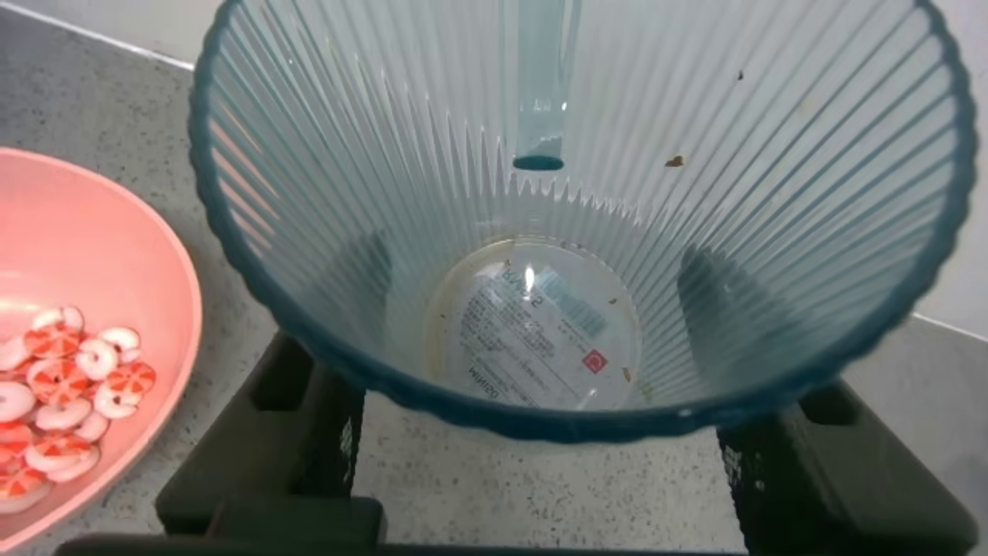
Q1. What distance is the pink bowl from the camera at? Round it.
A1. The depth is 20 centimetres.

